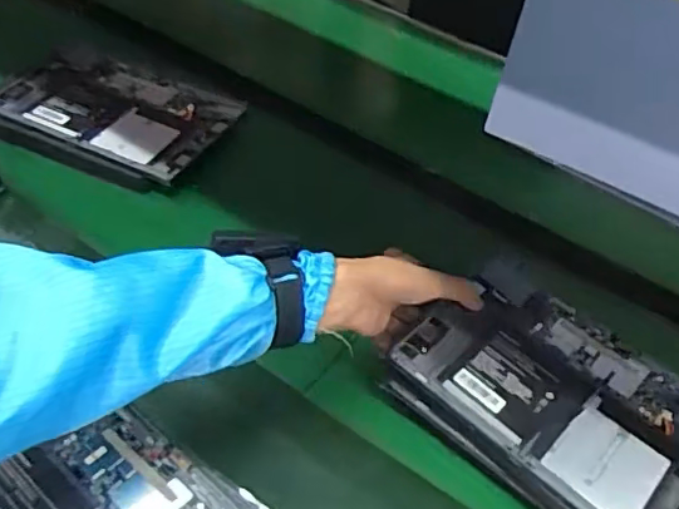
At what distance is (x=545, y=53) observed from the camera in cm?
64.2

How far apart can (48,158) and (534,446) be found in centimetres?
62.3

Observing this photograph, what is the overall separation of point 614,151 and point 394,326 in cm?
26.1

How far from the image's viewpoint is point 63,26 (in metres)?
1.121

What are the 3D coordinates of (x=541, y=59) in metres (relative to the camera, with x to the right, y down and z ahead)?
(0.188, -0.182, 0.647)

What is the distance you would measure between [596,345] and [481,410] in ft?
0.419

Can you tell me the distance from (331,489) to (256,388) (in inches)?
4.67

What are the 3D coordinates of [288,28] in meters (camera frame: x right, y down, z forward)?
(-0.083, -0.364, 1.125)

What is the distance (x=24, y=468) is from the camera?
48.4 centimetres

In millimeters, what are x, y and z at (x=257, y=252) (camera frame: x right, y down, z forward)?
(-60, -1, 517)

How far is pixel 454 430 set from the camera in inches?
21.80

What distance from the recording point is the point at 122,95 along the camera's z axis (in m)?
0.883

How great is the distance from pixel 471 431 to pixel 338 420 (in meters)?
0.116

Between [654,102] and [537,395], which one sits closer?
[537,395]

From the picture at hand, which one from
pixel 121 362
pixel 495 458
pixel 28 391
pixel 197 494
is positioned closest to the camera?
pixel 28 391

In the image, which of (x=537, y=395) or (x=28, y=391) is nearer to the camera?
(x=28, y=391)

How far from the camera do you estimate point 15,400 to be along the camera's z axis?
1.255ft

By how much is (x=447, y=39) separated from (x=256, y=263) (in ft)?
2.364

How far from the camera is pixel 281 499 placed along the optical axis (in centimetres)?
52.3

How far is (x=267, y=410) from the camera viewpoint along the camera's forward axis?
0.590 m

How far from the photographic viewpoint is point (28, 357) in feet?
1.302

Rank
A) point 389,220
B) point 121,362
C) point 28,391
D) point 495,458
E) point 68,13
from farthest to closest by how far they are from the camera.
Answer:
point 68,13 > point 389,220 > point 495,458 > point 121,362 > point 28,391

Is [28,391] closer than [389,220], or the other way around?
[28,391]
